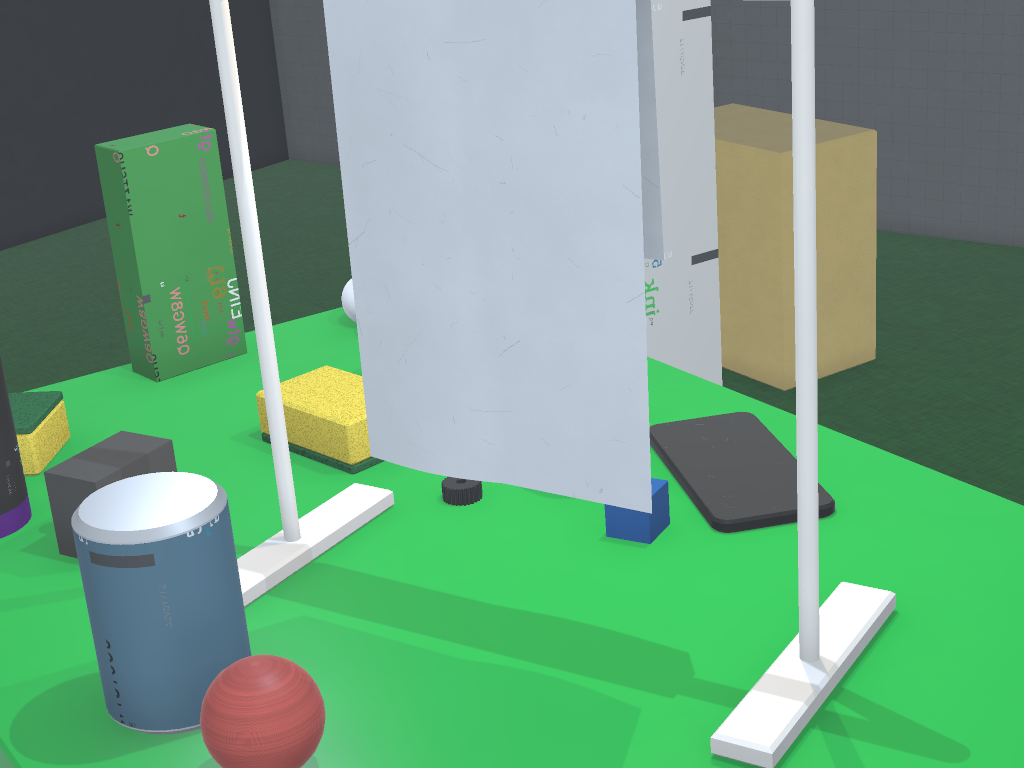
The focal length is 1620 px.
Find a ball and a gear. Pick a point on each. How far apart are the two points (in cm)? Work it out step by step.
Ball: pixel (262, 714), depth ≈ 71.6 cm
Gear: pixel (461, 491), depth ≈ 100.3 cm
Offset in the image plane ≈ 11.2 cm
Depth offset = 100.3 − 71.6 = 28.7 cm
Distance = √(offset in the image plane² + depth offset²) = √(11.2² + 28.7²) = 30.8 cm
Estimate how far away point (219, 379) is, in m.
1.25
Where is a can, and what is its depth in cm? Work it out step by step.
Pixel: (160, 595)
Edges: (143, 475), (183, 732)
Span in pixels = √((183 − 143)² + (732 − 475)²) = 260 px
Physical span ≈ 12.6 cm
Distance = focal length × physical span ÷ span in pixels = 1620 × 12.6 ÷ 260 = 78.5 cm
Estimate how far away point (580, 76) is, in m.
0.73
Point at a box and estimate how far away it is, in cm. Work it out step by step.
Pixel: (172, 250)
Edges: (154, 132), (194, 369)
Span in pixels = √((194 − 154)² + (369 − 132)²) = 240 px
Physical span ≈ 18.6 cm
Distance = focal length × physical span ÷ span in pixels = 1620 × 18.6 ÷ 240 = 125.6 cm
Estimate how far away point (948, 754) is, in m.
0.72
